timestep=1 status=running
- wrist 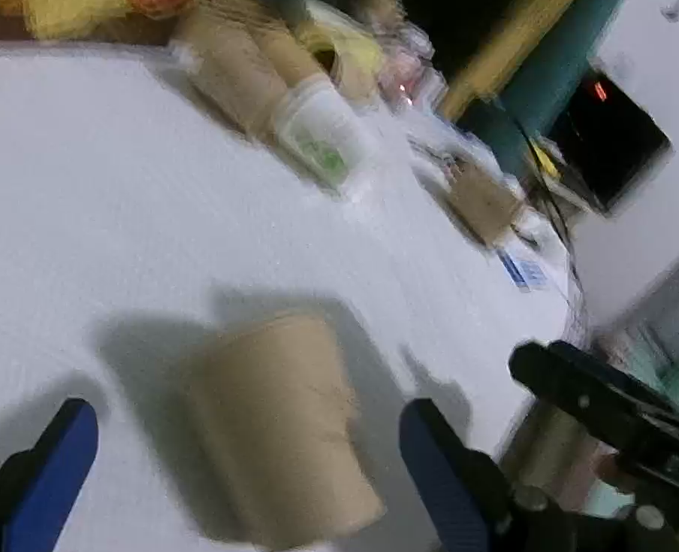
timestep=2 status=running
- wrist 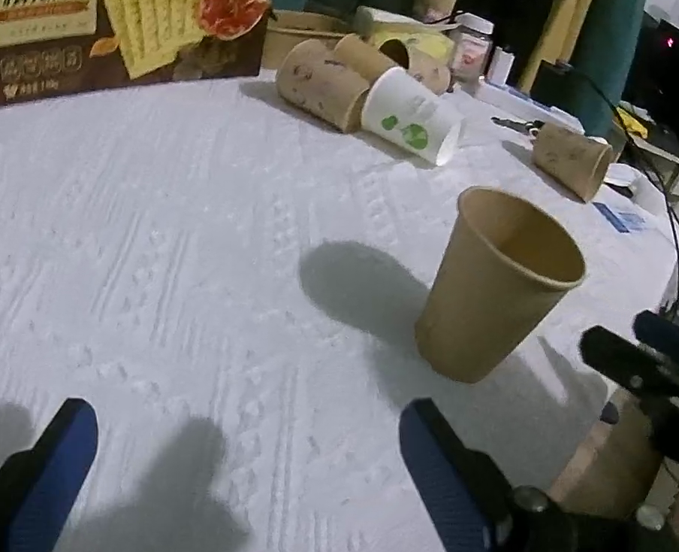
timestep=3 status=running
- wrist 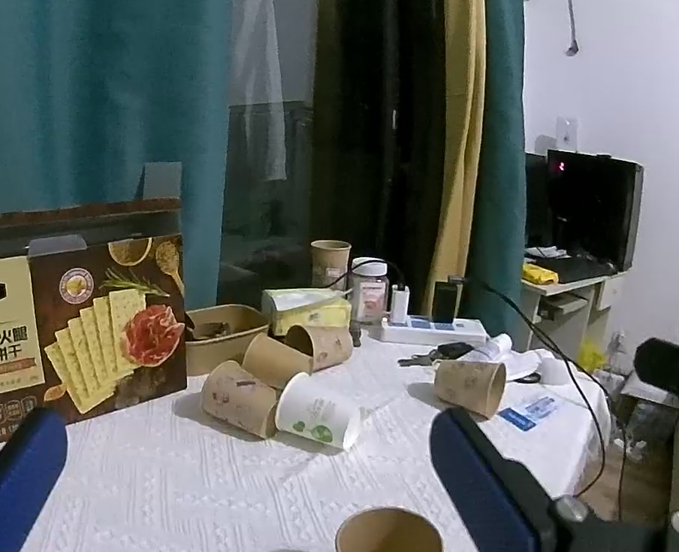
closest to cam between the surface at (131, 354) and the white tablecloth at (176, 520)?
white tablecloth at (176, 520)

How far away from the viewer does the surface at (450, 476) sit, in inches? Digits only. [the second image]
3.5

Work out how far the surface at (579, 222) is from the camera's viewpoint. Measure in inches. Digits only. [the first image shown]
65.8

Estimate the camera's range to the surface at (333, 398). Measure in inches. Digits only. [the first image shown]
6.8

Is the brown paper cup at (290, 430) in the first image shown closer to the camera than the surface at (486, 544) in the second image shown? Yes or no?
No

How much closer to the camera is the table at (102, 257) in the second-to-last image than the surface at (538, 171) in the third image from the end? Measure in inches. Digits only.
38.1

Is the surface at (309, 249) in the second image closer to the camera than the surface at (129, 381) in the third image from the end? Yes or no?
No

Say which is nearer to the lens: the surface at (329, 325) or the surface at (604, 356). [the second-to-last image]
surface at (604, 356)

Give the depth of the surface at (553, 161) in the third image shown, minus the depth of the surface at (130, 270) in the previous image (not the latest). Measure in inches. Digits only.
64.9

